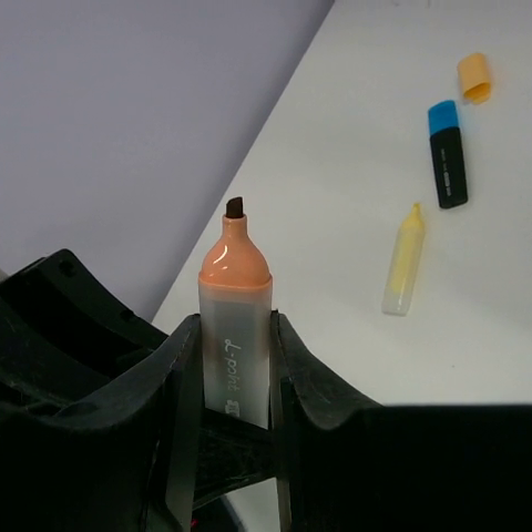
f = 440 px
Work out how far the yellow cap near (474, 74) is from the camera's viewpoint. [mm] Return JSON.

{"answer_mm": 383}

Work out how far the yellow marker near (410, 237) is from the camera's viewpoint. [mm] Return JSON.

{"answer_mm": 380}

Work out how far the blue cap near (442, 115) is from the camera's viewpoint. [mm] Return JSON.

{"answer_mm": 395}

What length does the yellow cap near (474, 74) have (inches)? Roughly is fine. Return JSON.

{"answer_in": 2}

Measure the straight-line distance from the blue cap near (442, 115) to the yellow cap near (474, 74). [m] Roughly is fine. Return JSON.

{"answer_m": 0.04}

